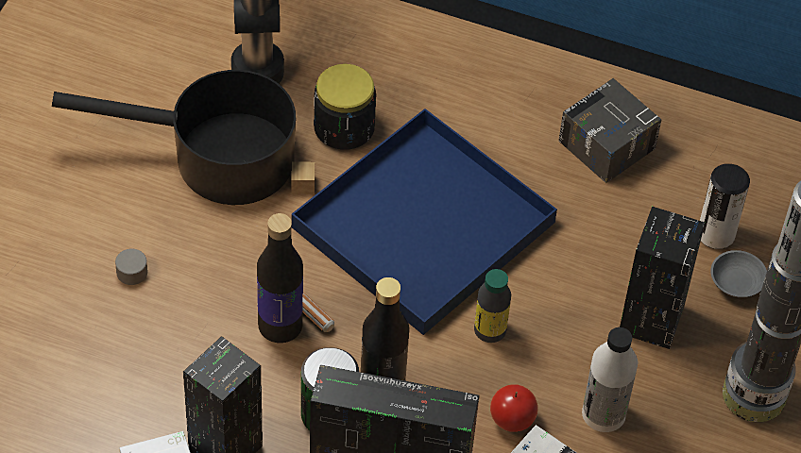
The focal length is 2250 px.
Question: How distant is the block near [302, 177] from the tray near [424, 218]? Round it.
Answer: About 0.2m.

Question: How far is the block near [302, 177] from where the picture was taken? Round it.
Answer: About 3.1m.

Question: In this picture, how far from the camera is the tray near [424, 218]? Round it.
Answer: About 3.1m.

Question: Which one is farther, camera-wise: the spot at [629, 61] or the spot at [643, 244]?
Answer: The spot at [629, 61].

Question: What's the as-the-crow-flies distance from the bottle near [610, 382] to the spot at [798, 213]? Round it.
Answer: About 0.4m.

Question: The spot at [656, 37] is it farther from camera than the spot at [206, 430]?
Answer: Yes.

